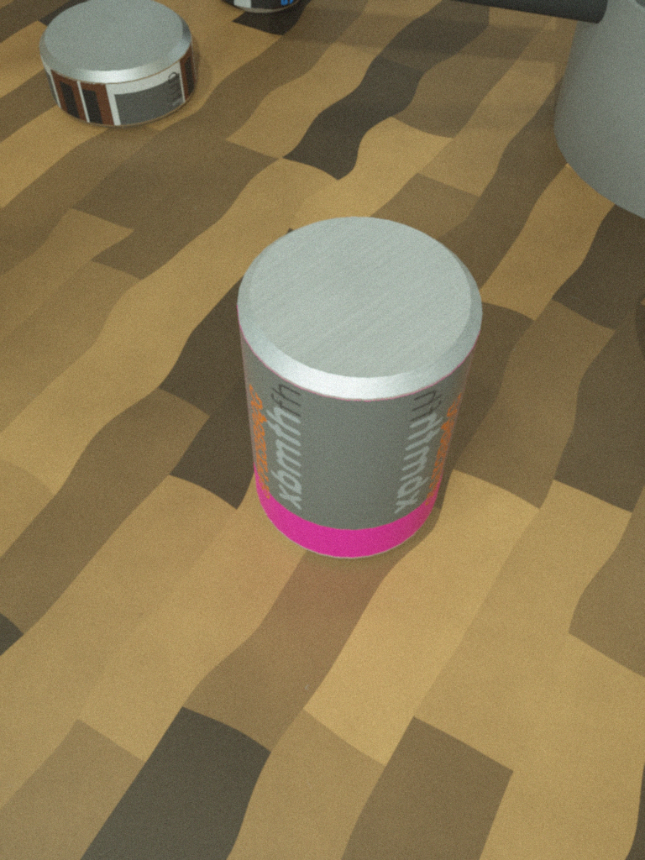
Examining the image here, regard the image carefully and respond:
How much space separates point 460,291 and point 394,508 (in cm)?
8.1

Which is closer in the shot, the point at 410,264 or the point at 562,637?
the point at 410,264

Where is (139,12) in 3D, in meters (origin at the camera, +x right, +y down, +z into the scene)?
(-0.106, -0.242, 0.468)

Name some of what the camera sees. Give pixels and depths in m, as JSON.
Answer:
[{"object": "can", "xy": [118, 62], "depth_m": 0.439}]

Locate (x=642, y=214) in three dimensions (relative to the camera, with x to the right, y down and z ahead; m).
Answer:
(0.168, -0.113, 0.425)

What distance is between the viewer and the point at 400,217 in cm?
42.4

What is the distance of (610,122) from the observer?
1.337 feet

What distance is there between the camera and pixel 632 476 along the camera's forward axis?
0.336 m

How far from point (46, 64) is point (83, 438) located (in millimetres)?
235

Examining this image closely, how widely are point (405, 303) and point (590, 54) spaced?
25.0 cm

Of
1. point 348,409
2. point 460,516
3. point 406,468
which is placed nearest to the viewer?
point 348,409

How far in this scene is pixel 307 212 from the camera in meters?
0.425

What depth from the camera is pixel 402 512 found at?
0.289m

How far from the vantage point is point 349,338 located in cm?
23.1

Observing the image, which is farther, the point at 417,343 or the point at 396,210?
the point at 396,210

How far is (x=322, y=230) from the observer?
25.7cm

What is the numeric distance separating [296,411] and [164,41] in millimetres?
310

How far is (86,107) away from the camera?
1.475ft
